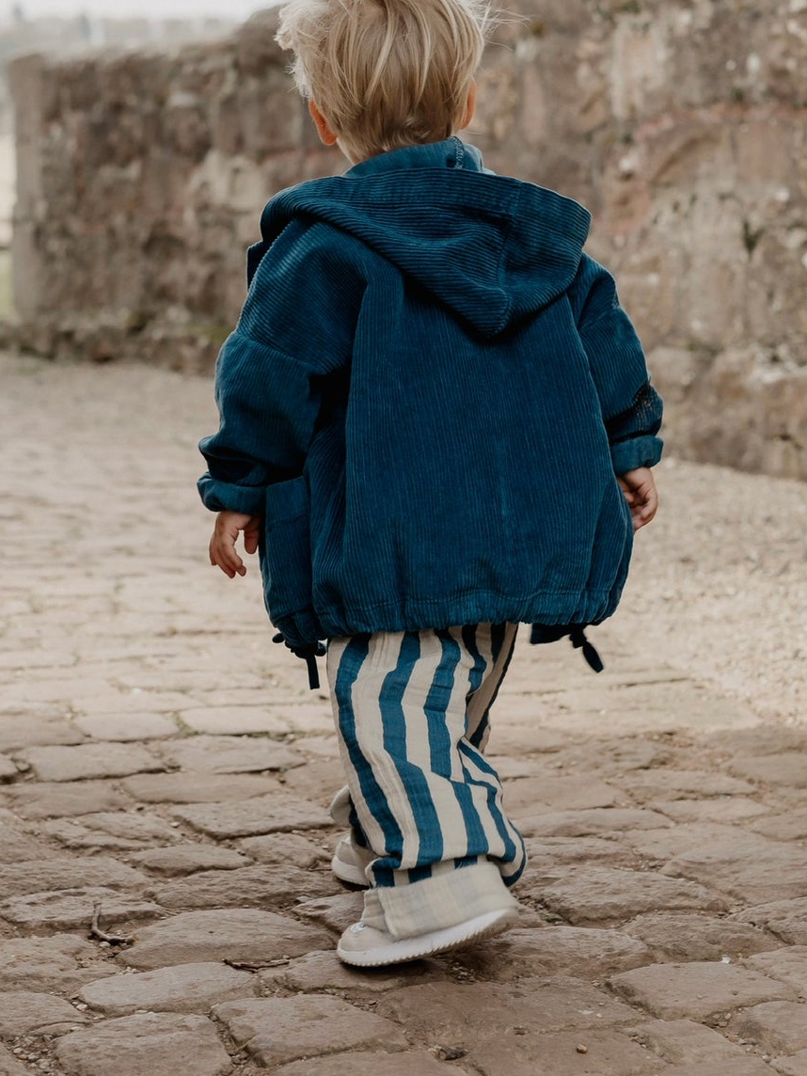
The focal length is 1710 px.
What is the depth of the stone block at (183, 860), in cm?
259.6
